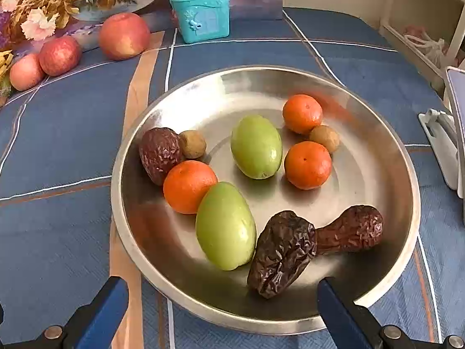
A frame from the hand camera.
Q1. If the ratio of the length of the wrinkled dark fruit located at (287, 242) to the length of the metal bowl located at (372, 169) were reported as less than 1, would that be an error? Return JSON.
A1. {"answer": "no"}

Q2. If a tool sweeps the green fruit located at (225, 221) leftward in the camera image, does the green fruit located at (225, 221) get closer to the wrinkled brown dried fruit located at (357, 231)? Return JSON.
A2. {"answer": "no"}

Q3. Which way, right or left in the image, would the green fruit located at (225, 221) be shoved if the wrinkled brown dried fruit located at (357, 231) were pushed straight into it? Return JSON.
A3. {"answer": "left"}

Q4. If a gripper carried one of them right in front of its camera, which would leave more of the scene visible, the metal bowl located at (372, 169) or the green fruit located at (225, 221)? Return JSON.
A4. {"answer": "the green fruit"}

